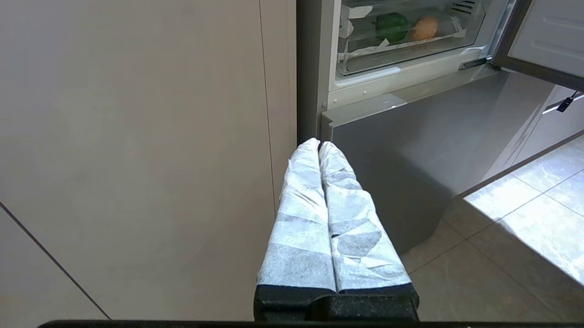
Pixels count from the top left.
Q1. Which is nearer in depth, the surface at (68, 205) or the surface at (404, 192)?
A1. Looks like the surface at (68, 205).

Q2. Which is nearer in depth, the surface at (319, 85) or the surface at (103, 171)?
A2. Looks like the surface at (103, 171).

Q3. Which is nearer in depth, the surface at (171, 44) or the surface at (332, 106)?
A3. Looks like the surface at (171, 44).

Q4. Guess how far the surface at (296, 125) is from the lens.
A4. Somewhere near 26 in.

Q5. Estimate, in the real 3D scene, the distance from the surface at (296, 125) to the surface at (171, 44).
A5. The distance is about 12 in.

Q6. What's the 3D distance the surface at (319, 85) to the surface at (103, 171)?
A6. Approximately 16 in.

